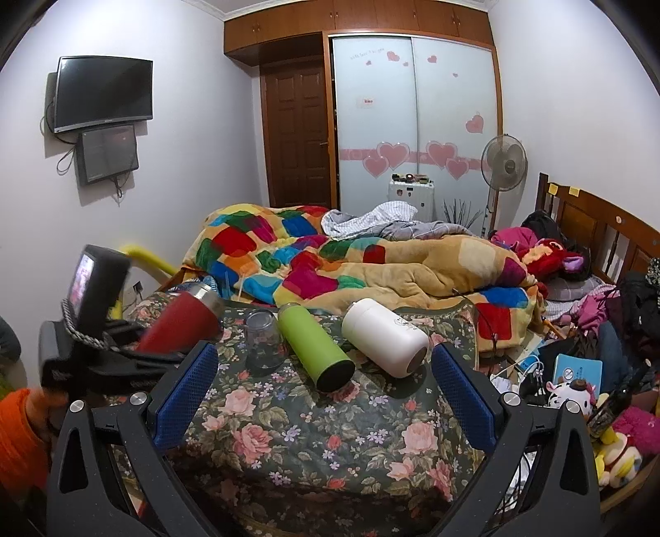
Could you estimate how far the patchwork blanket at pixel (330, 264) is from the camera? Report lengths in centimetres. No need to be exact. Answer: 89 centimetres
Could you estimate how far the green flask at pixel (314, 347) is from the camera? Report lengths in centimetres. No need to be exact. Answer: 37 centimetres
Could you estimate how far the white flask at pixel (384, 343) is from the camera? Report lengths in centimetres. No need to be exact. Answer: 35 centimetres
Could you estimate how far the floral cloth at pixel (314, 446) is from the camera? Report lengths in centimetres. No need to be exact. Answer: 28 centimetres
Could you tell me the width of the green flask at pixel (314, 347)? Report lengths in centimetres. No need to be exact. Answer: 6 centimetres
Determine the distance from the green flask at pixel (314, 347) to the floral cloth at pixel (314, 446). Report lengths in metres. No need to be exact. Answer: 0.15 metres
